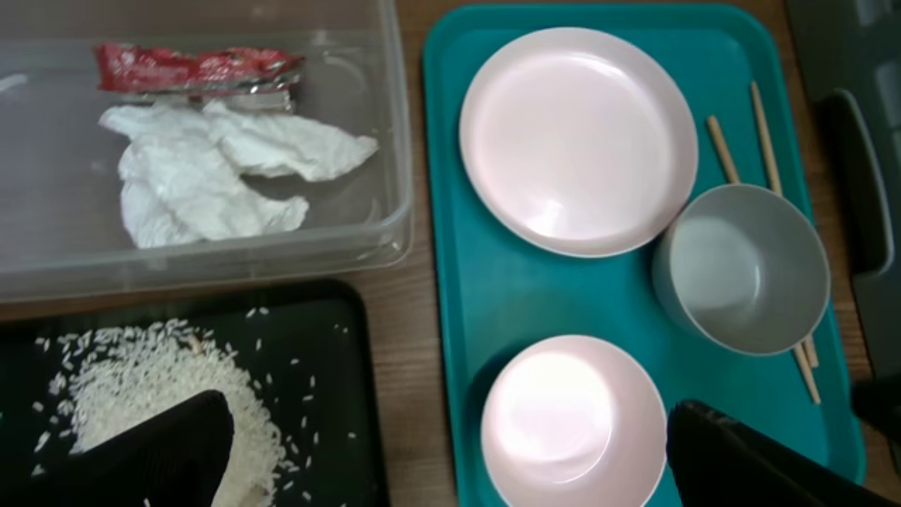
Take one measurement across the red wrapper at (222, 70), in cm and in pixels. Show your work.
Actual size ~ 12.6 cm
Endpoints: (98, 67), (298, 73)
Size in pixels = sqrt((298 - 98)**2 + (73 - 67)**2) = 200 px
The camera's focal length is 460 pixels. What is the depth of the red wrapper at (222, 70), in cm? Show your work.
Distance from the camera = focal length * actual size / size in pixels = 460 * 12.6 / 200 = 29.0 cm
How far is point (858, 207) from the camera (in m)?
0.374
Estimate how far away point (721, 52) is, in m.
0.401
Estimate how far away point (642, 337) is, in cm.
34.7
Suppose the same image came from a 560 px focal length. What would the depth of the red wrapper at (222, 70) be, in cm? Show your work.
Distance from the camera = focal length * actual size / size in pixels = 560 * 12.6 / 200 = 35.3 cm
